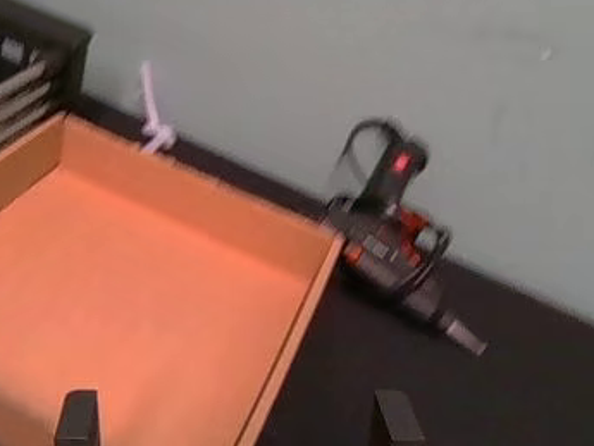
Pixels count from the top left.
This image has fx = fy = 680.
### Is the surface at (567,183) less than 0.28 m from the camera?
no

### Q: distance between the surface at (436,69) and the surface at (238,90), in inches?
About 5.6 in, straight-line.

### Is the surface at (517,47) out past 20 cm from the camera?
yes

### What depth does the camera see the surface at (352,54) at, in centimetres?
45.8 cm, roughly.

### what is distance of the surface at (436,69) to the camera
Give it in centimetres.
The camera is 44.5 cm from the surface at (436,69).

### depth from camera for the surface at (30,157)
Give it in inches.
Maybe 15.8 in.

